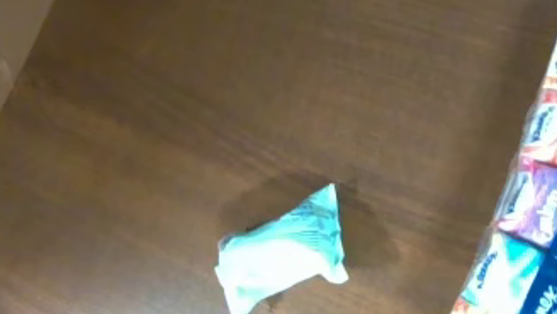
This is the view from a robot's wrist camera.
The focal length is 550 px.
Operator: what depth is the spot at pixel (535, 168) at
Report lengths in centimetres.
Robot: 36.4 cm or so.
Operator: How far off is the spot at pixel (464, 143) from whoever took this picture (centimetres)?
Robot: The depth is 44.4 cm.
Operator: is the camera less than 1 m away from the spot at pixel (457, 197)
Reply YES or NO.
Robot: YES.
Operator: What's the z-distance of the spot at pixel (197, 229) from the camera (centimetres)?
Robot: Approximately 51.6 cm.
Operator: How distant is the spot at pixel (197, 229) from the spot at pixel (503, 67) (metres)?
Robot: Somewhere around 0.306 m.
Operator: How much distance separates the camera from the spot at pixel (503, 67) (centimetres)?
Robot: It's roughly 44.7 cm from the lens.
